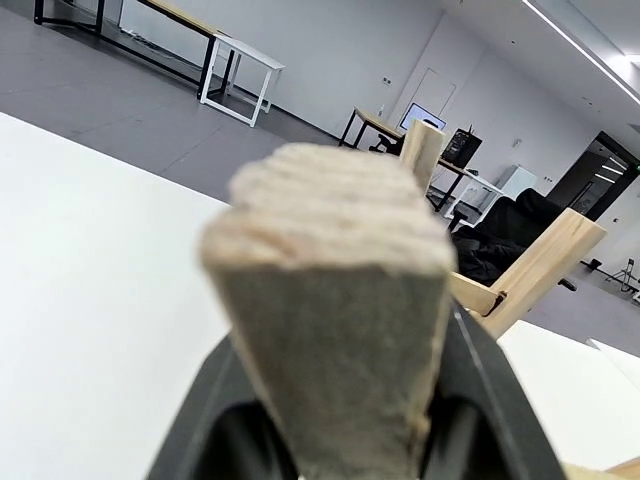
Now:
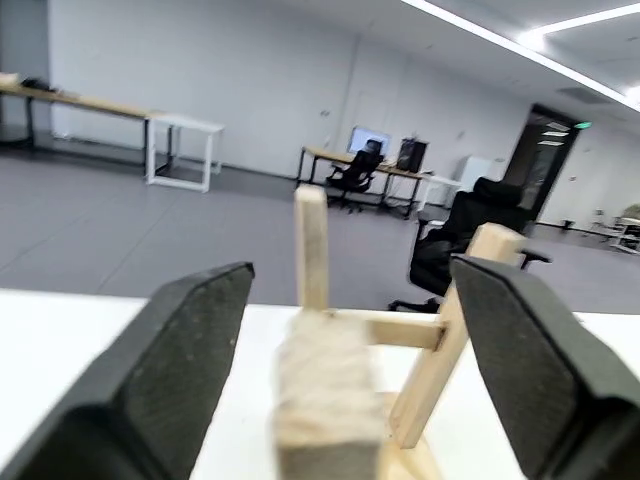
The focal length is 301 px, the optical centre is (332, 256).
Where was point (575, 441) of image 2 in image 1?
on the gripper
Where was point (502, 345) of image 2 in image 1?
on the gripper
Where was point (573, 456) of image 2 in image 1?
on the gripper
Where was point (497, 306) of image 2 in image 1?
on the gripper
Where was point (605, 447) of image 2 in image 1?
on the gripper
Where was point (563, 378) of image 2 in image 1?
on the gripper
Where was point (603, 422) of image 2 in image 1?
on the gripper
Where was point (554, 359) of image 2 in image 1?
on the gripper
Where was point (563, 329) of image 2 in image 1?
on the gripper
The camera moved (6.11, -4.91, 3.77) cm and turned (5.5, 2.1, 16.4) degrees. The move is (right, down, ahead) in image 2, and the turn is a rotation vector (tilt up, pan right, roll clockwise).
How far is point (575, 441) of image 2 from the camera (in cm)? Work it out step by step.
In image 1: it moves with the camera, so can't triangulate
Estimated depth ≈ 5.0 cm
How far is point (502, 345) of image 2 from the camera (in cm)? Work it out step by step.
In image 1: it moves with the camera, so can't triangulate
Estimated depth ≈ 6.9 cm
